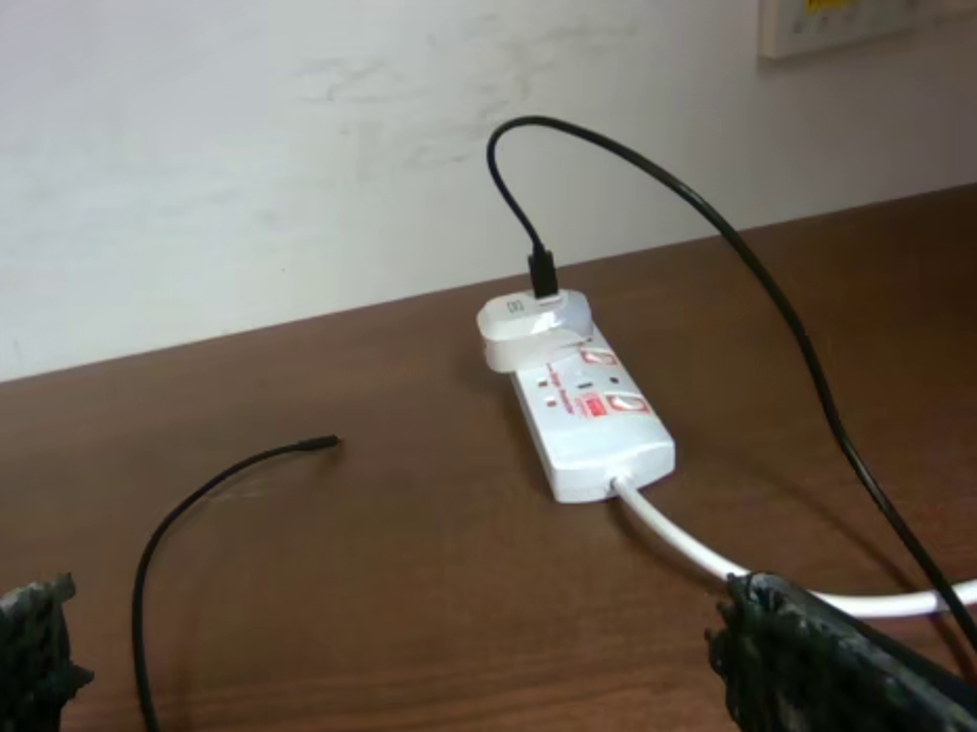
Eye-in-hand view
Q: What's the lateral misalignment of the white adapter at pixel (x=600, y=437) relative to the jaws?
[A] right 4.0 inches
[B] left 4.0 inches
A: [A] right 4.0 inches
Q: How far ahead, along the approach direction, is the white adapter at pixel (x=600, y=437) from the gripper fingers?
[A] 2.1 inches
[B] 1.0 inches
[C] 9.1 inches
[D] 4.4 inches
A: [C] 9.1 inches
